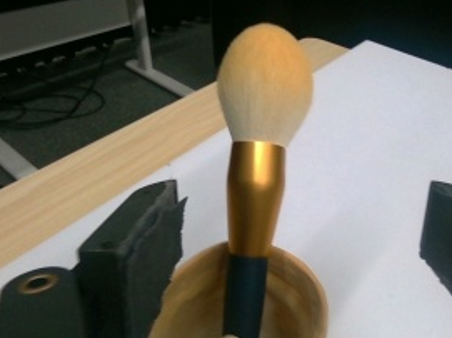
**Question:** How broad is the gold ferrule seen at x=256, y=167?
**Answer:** ~0.02 meters

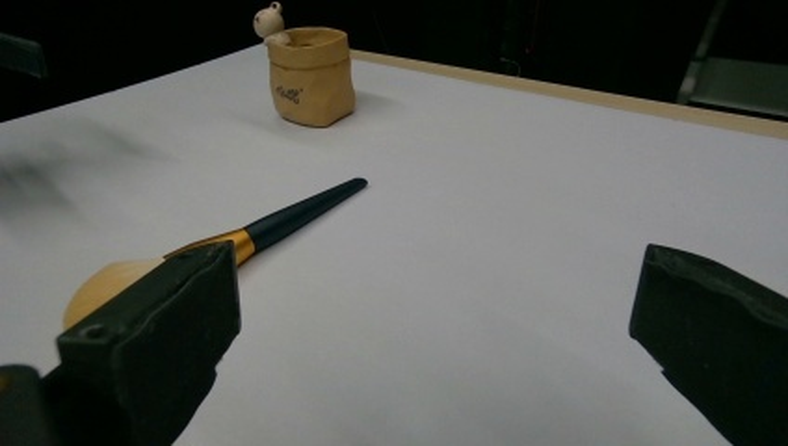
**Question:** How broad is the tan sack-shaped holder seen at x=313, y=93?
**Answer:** ~0.08 meters

